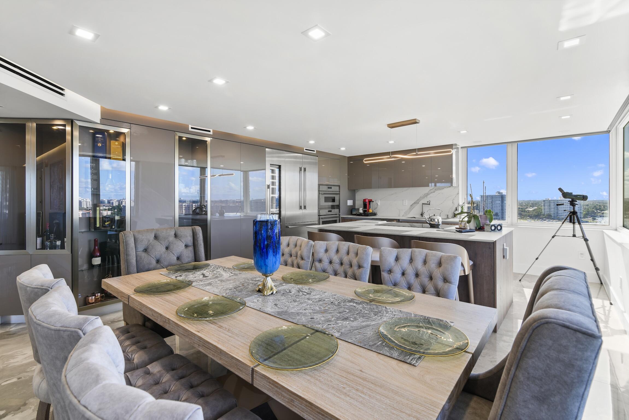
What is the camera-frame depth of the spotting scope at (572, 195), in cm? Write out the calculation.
Edge pixels: (558, 189), (587, 198)
True span across the line of sight ≈ 45.1 cm
Span in pixels = √((587 − 558)² + (198 − 189)²) = 30 px
Focal length ≈ 280 px
Depth = focal length × true span / span in pixels = 280 × 45.1 / 30 = 420.9 cm
